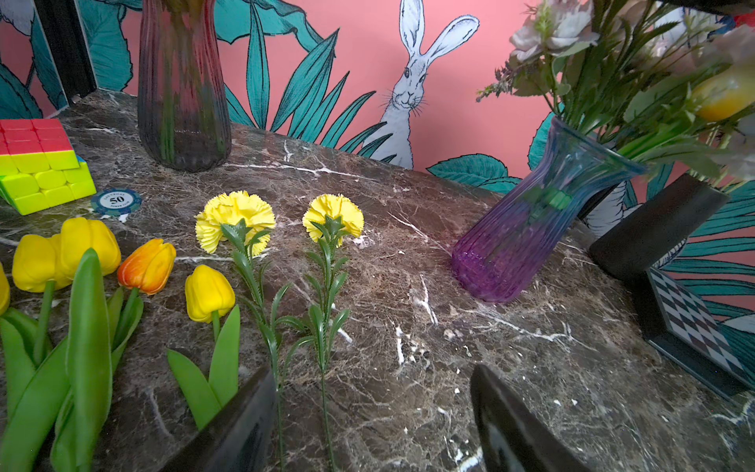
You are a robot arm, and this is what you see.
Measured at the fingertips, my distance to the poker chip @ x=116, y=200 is 333 mm.
